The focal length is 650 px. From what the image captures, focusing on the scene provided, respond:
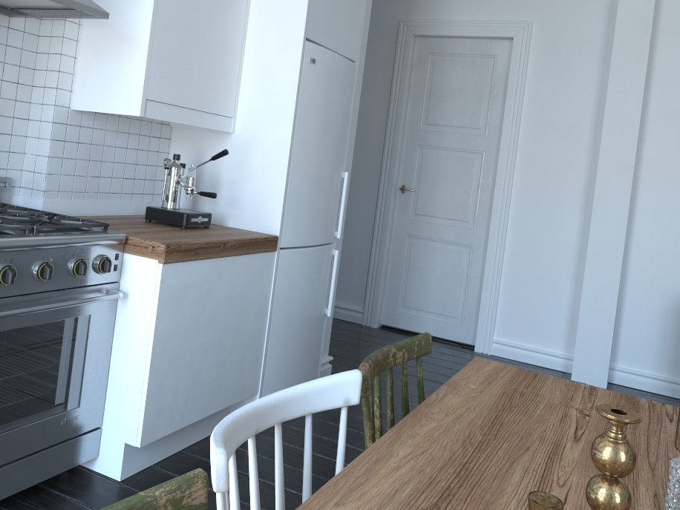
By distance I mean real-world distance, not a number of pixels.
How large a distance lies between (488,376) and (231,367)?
140 cm

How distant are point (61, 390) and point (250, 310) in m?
0.88

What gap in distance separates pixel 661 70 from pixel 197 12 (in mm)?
3219

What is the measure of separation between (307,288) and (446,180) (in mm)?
2101

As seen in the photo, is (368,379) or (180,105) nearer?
(368,379)

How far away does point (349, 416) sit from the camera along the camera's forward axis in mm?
3399

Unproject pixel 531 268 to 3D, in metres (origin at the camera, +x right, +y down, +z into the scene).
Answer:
(1.39, 0.09, 4.77)

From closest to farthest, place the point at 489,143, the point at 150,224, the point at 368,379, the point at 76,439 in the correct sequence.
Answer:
the point at 368,379
the point at 76,439
the point at 150,224
the point at 489,143

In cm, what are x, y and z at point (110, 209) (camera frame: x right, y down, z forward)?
(-105, -21, 302)

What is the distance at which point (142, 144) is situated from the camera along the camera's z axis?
10.2 feet

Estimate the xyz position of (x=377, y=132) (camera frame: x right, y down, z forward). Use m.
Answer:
(0.30, -0.99, 5.22)

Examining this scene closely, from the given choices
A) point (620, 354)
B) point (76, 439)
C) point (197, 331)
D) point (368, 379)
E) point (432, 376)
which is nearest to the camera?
point (368, 379)

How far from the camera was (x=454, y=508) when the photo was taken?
1083mm

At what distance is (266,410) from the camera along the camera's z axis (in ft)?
3.79

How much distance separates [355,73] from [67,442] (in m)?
2.22

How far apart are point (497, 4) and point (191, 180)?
3014mm

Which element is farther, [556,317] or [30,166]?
[556,317]

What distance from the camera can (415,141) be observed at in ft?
16.9

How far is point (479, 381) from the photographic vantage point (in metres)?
1.76

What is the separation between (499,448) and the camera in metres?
1.34

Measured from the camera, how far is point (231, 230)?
119 inches

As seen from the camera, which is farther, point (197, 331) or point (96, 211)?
point (96, 211)

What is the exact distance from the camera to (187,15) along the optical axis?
8.78ft
